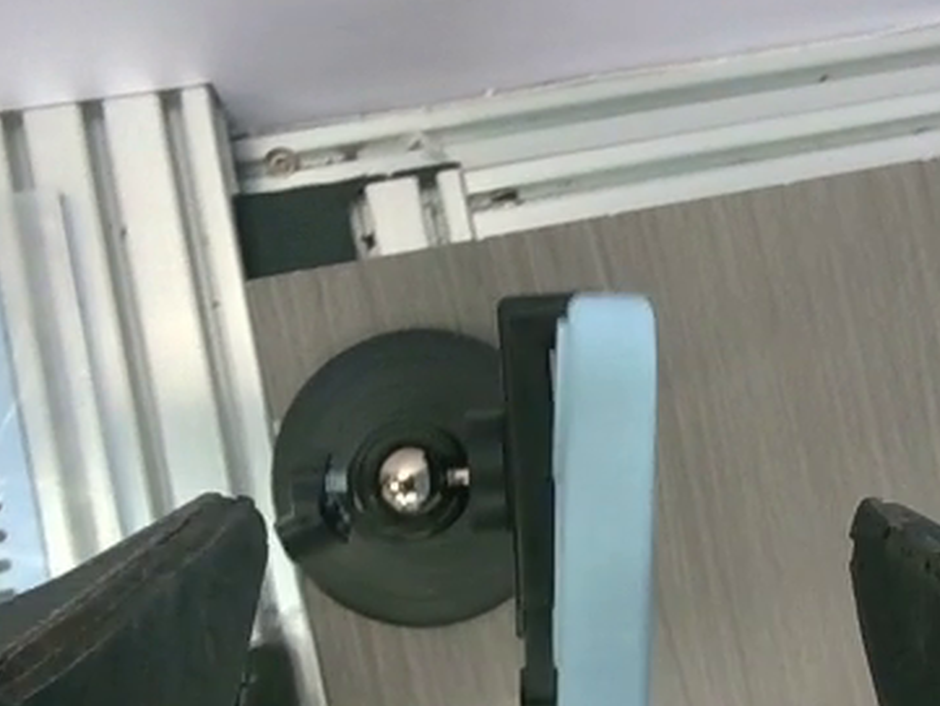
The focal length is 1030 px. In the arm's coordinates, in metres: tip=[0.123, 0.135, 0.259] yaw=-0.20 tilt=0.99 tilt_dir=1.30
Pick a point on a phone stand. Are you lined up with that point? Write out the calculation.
Phone stand: pixel (394, 485)
Where the gripper would land, going straight down: (554, 532)
Error right in the picture ≈ -0.035 m
Error up in the picture ≈ 0.014 m
Picture right, in the arm's axes = (cos(yaw), sin(yaw)) = (cos(-0.20), sin(-0.20)) = (0.980, -0.199)
Picture up, in the arm's axes = (-sin(yaw), cos(yaw)) = (0.199, 0.980)
Move = error right × picture right + error up × picture up = -0.035 × (0.980, -0.199) + 0.014 × (0.199, 0.980) = (-0.032, 0.021) m
New position = tip + move = (0.123, 0.135) + (-0.032, 0.021) = (0.091, 0.156) m
Distance to move = √((-0.032)² + 0.021²) = 0.038 m
Lined up (within 0.02 m)? 0.038 ≥ 0.02, so no
